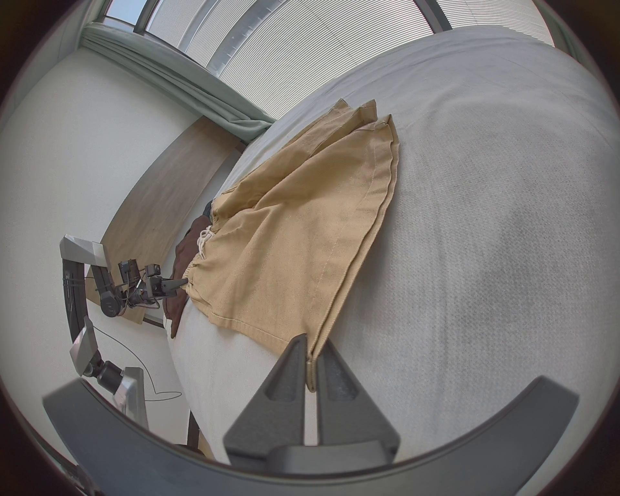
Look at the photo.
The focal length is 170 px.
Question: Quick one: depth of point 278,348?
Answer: About 4.8 inches

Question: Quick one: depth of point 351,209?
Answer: About 5.3 inches

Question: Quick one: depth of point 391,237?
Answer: About 4.3 inches

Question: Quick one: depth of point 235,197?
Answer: About 11.2 inches

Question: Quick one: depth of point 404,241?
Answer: About 4.0 inches

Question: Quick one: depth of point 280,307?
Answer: About 5.5 inches

